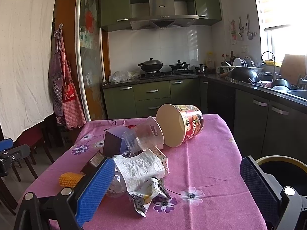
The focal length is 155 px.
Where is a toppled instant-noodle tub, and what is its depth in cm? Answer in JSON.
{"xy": [181, 123], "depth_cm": 42.6}
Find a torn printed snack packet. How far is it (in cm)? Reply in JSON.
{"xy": [146, 195], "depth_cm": 24.4}
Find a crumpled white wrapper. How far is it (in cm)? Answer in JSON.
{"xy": [140, 168], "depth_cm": 29.1}
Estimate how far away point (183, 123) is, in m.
0.421
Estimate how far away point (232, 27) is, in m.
1.809
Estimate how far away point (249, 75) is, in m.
1.167
